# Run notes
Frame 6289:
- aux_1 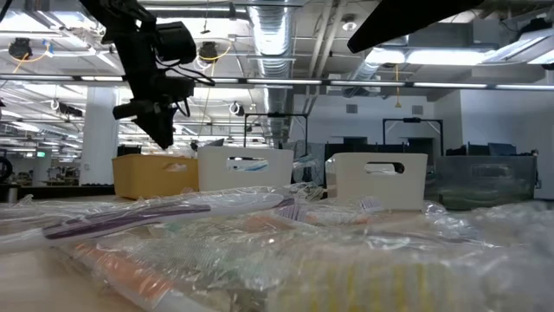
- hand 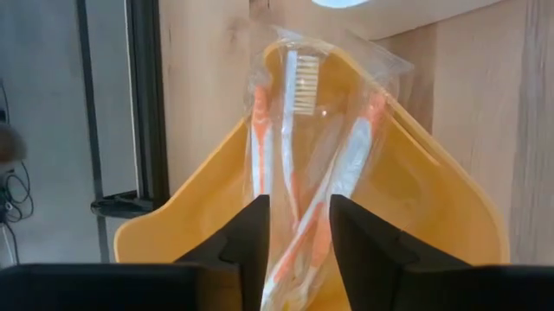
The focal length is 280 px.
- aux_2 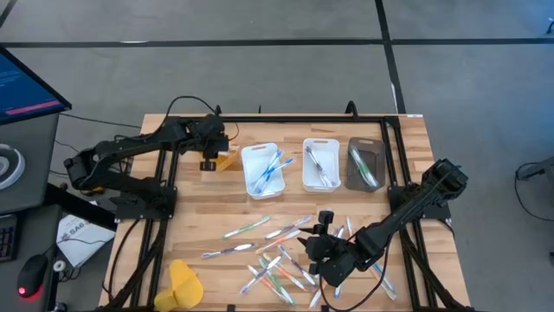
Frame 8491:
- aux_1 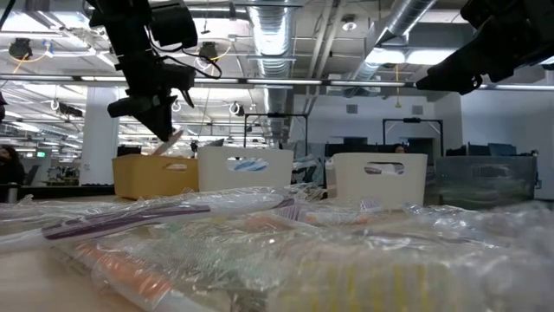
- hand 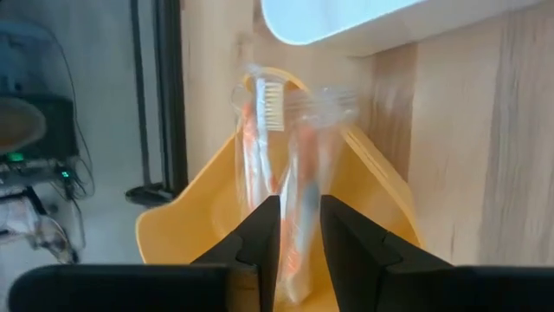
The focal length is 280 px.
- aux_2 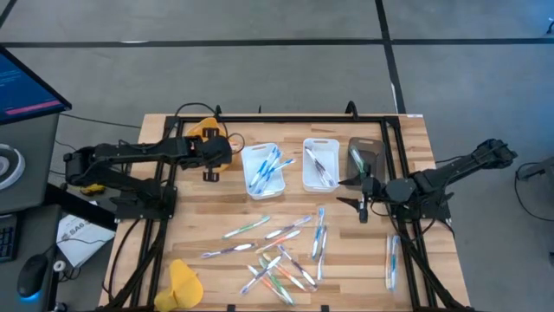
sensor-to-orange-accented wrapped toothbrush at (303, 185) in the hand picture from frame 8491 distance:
0.15 metres
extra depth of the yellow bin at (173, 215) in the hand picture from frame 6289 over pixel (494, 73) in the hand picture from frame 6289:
0.04 metres
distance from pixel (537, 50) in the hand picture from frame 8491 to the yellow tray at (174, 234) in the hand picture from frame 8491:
0.28 metres
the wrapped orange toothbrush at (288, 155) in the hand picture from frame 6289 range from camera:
0.14 metres
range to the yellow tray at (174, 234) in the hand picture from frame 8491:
0.25 metres
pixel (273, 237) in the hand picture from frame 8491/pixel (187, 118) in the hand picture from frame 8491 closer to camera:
pixel (273, 237) in the hand picture from frame 8491
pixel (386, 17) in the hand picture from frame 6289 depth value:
0.17 metres
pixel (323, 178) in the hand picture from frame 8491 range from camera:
0.15 metres
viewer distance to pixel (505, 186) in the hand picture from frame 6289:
0.16 metres
